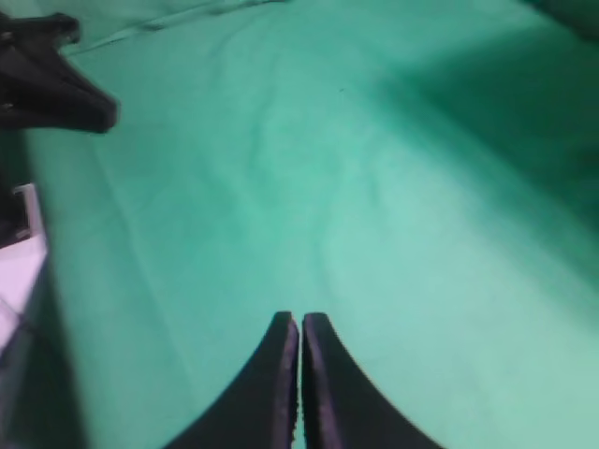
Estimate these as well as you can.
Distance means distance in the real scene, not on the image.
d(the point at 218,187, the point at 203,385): 20.9 centimetres
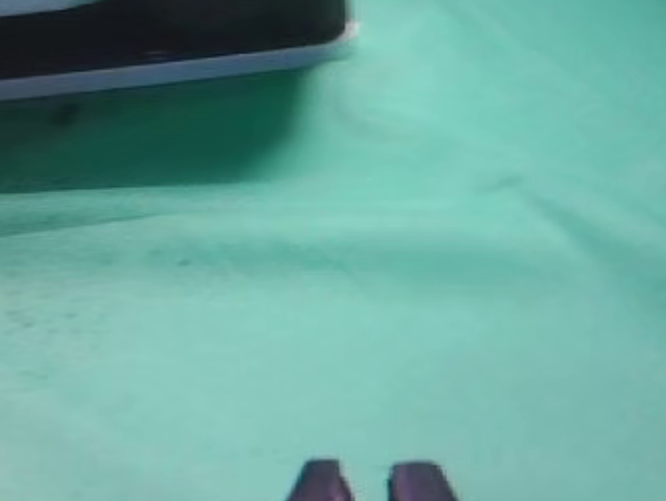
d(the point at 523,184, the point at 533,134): 3.4 centimetres
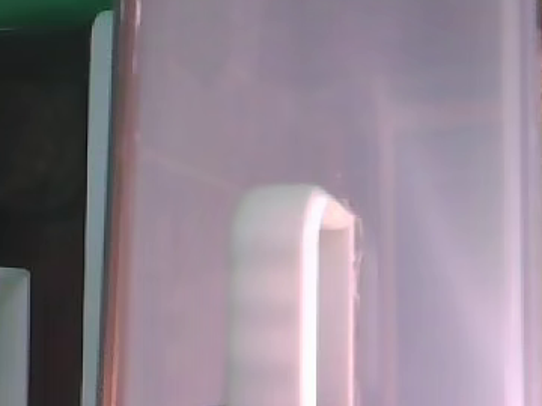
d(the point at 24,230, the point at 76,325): 4.3 centimetres
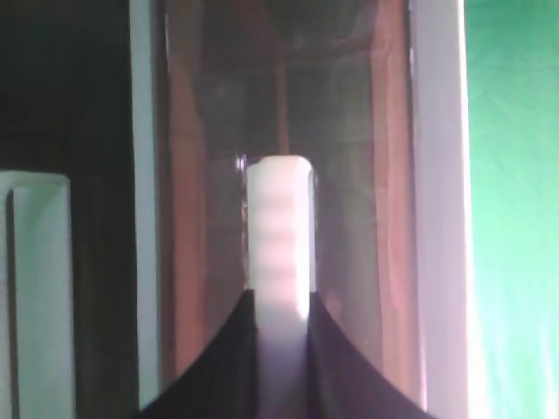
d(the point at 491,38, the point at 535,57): 3.3 centimetres
